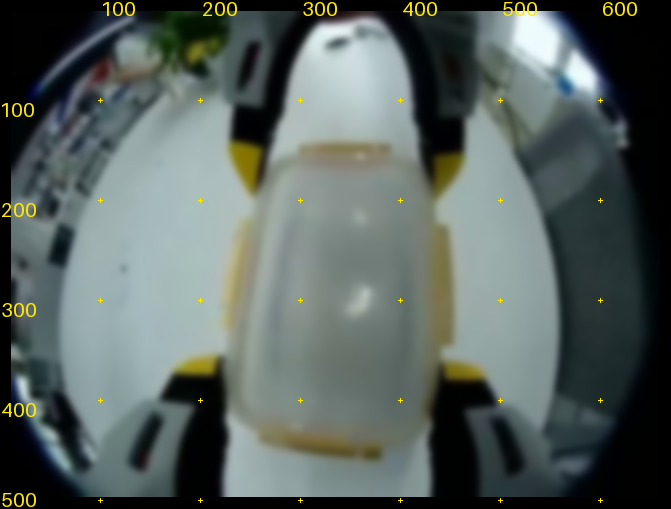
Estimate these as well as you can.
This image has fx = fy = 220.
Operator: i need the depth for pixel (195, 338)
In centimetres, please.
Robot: About 17.2 centimeters.
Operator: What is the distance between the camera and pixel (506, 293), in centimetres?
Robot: The camera is 15.4 centimeters from pixel (506, 293).
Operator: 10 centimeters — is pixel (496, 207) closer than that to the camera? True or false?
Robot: false
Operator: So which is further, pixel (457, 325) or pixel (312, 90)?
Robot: Probably pixel (312, 90).
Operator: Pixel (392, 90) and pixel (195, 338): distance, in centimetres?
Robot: ~44.5 centimeters
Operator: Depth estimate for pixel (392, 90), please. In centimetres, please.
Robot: 26.6 centimeters.
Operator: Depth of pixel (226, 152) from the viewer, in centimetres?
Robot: Roughly 25.0 centimeters.
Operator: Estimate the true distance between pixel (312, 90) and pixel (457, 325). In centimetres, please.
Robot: The distance is about 39.8 centimeters.
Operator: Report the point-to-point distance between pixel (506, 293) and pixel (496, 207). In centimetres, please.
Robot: 9.6 centimeters
